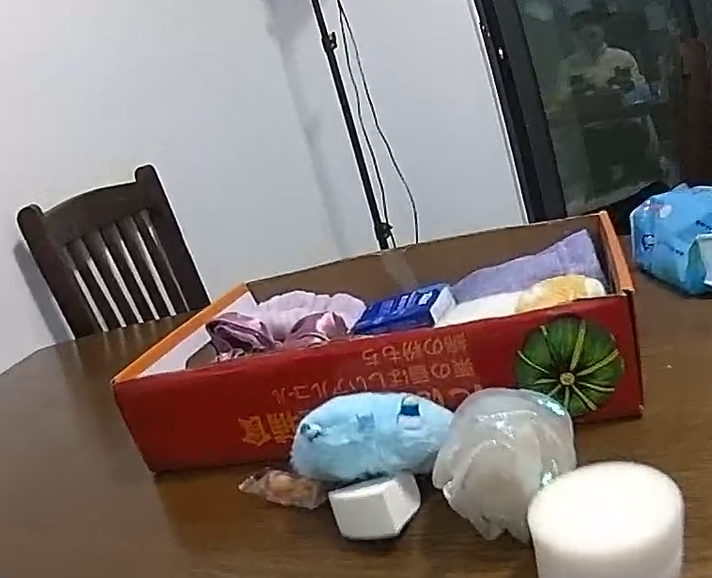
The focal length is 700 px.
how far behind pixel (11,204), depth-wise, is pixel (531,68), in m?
approx. 0.8m
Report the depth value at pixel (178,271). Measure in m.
approx. 1.4m
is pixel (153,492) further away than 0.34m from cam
yes
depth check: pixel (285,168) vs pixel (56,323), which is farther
pixel (285,168)
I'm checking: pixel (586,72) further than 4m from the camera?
no
